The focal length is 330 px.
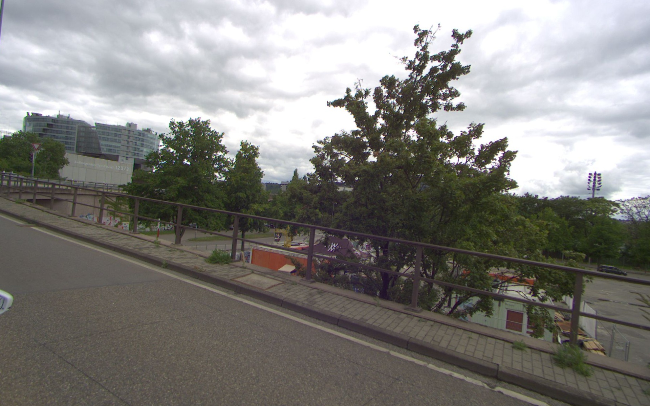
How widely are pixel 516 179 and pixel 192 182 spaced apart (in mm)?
27488

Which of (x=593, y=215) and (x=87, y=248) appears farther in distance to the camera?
(x=593, y=215)

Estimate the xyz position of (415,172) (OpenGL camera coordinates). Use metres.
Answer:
(1.71, 0.73, -6.38)

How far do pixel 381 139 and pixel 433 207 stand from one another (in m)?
2.93

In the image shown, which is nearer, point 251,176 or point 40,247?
point 40,247

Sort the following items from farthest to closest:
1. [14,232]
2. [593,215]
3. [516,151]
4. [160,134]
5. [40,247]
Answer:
[593,215] > [160,134] > [14,232] > [40,247] > [516,151]

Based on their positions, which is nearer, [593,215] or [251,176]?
[251,176]

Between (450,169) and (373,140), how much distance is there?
6.69ft

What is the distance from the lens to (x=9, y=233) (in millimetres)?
8412

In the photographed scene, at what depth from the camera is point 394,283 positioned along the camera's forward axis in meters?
9.31

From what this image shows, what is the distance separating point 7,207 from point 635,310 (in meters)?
47.8

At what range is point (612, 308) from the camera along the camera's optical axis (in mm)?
32505

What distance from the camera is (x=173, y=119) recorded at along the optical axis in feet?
103

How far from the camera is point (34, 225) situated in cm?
1022

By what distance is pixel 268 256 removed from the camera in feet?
80.1

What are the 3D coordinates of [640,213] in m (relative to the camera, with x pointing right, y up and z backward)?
(74.20, -0.45, -78.95)

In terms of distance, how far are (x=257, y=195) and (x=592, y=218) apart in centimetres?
7778

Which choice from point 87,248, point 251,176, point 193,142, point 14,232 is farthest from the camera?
point 251,176

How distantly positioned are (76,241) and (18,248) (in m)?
1.87

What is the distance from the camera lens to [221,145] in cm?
3343

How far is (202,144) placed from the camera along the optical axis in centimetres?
3022

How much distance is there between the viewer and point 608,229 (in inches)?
2444

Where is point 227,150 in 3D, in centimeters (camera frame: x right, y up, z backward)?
(-985, 587, -3325)
